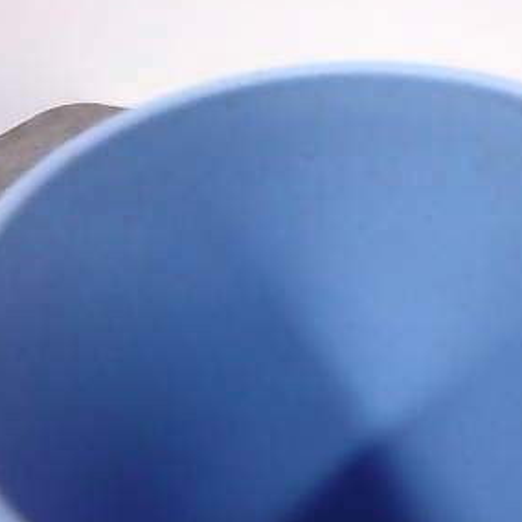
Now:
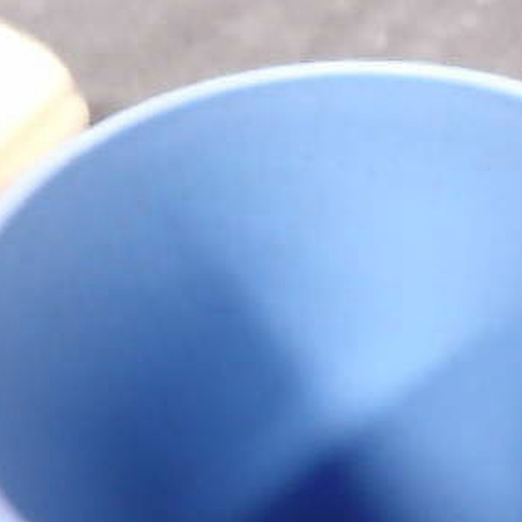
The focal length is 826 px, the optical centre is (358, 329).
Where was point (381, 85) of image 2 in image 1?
moved
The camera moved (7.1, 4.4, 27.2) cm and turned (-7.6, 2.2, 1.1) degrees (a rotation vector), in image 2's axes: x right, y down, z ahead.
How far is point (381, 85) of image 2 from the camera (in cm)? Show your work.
Same point in image 1: it moved, so can't triangulate
Depth by eye ≈ 10.4 cm
